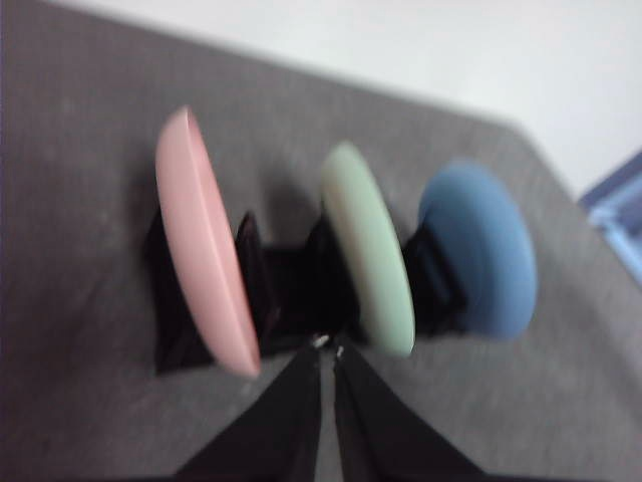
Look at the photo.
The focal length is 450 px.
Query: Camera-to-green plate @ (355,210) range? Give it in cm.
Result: 32.9
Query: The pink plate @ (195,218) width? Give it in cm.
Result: 3.3
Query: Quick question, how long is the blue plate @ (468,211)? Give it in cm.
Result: 18.5
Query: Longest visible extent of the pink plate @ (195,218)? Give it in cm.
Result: 16.0
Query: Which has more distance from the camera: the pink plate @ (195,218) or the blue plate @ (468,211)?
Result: blue plate
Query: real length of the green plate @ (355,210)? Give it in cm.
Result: 17.3
